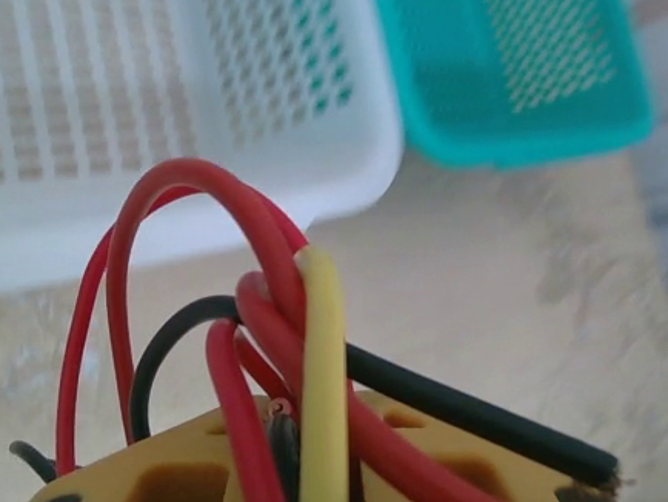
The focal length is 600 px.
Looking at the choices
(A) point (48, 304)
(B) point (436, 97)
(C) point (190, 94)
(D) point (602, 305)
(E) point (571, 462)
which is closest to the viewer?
(E) point (571, 462)

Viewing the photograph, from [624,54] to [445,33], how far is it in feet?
0.425

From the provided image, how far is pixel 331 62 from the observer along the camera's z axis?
26.9cm

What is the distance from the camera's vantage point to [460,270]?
0.437m

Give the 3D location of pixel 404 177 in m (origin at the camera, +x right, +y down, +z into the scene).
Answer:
(0.048, -0.051, 0.415)

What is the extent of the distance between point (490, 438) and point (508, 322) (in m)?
0.408

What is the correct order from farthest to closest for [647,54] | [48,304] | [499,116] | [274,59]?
[647,54] → [499,116] → [274,59] → [48,304]

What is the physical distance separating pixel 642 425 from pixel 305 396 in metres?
0.583

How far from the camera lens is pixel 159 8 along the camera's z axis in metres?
0.308

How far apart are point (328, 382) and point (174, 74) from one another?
0.280 m

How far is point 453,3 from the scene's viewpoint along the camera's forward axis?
0.474 metres

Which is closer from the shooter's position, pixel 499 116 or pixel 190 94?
pixel 190 94

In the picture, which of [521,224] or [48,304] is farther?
[521,224]

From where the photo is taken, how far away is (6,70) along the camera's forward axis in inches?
10.08

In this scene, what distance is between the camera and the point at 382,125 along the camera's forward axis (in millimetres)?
258

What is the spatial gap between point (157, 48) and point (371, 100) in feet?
0.409

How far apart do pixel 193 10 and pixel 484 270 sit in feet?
0.900

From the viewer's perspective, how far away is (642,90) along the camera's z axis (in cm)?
42.6

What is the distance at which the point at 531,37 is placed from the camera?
1.533 feet

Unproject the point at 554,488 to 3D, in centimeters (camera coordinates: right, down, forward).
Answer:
(2.3, 2.5, 6.6)

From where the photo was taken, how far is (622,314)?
0.566 meters

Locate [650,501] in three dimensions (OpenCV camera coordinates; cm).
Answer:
(27.2, 21.5, 54.5)
